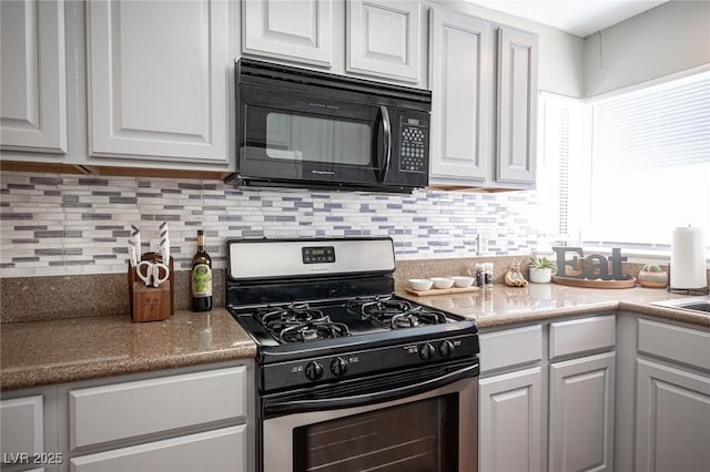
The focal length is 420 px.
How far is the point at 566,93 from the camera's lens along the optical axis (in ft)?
9.06

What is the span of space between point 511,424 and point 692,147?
185cm

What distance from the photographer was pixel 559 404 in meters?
1.84

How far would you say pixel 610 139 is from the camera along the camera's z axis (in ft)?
8.98

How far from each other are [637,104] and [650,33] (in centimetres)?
39

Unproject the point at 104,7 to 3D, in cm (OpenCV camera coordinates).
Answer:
(-80, -73, 134)

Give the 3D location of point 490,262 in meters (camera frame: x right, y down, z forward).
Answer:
(0.81, 0.16, 2.51)

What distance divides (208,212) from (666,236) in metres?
2.51

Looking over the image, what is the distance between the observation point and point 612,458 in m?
1.99

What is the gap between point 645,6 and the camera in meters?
2.39

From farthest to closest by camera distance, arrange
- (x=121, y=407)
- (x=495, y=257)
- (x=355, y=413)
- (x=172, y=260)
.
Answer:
(x=495, y=257)
(x=172, y=260)
(x=355, y=413)
(x=121, y=407)

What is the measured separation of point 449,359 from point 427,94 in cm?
112

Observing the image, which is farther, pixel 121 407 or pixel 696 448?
pixel 696 448

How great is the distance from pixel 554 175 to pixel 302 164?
193 cm

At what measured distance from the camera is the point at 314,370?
1263 mm

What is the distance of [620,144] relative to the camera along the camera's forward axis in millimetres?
2682

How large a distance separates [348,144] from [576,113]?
1.97 meters

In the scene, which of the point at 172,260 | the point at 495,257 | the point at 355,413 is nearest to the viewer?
the point at 355,413

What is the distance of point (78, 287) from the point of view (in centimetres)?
159

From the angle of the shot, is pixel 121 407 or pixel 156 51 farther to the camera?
pixel 156 51

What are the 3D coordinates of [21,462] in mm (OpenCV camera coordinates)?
(-820, 558, 1036)

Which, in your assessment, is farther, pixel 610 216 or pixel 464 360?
pixel 610 216

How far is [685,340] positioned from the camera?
1.70m
